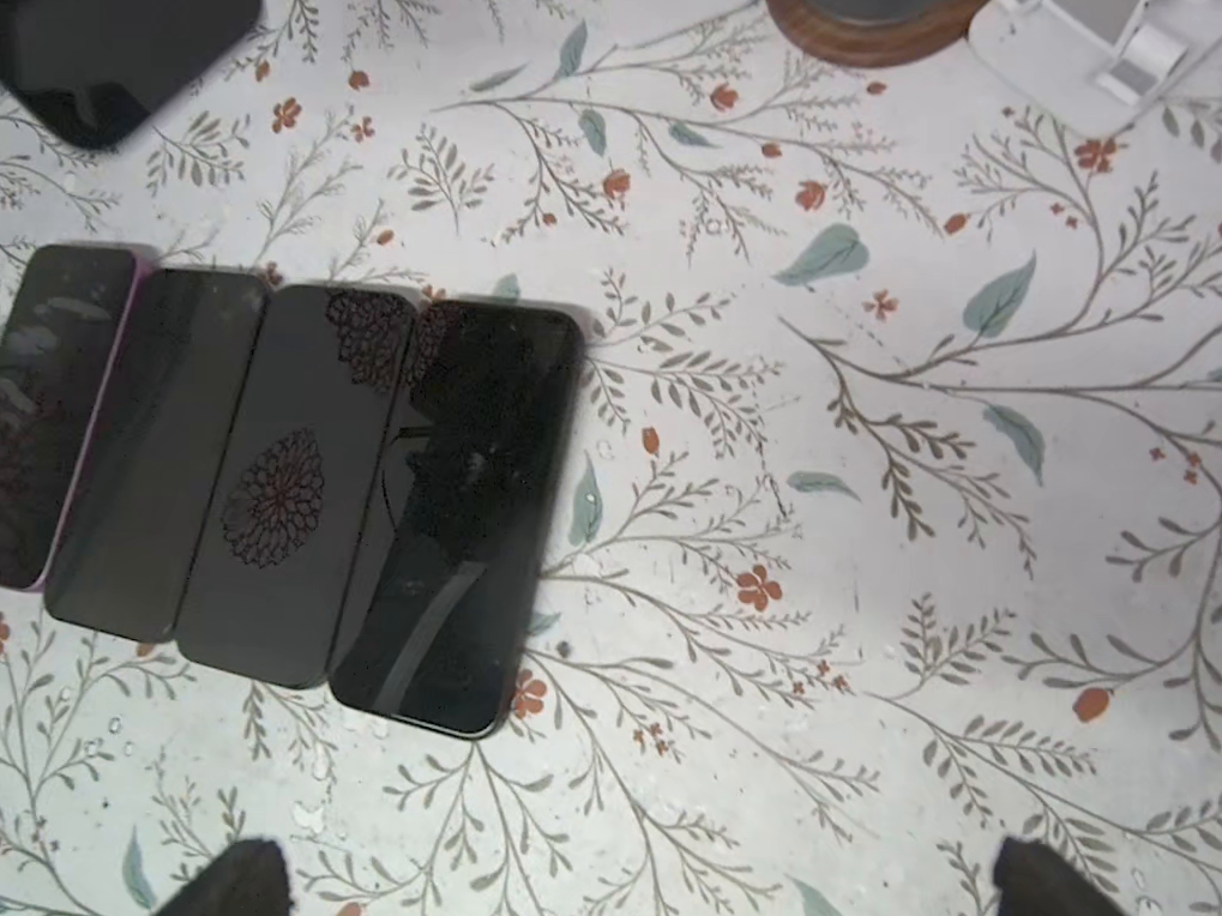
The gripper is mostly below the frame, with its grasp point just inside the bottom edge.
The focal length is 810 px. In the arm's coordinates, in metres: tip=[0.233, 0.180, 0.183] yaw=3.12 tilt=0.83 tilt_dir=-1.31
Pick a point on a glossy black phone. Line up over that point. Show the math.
Glossy black phone: at (46, 378)
Where the gripper would land: (790, 778)
Gap right in the picture ≈ -0.321 m
Gap up in the picture ≈ 0.154 m
Picture right, in the arm's axes = (cos(yaw), sin(yaw)) = (cos(3.12), sin(3.12)) = (-1.000, 0.022)
Picture up, in the arm's axes = (-sin(yaw), cos(yaw)) = (-0.022, -1.000)
Move = gap right · picture right + gap up · picture up = -0.321 · (-1.000, 0.022) + 0.154 · (-0.022, -1.000) = (0.318, -0.161) m
Goal = tip + move = (0.233, 0.180) + (0.318, -0.161) = (0.551, 0.019) m
Distance to move = √(0.318² + (-0.161)²) = 0.356 m
Lined up before the move (within 0.02 m)? 0.356 ≥ 0.02, so no
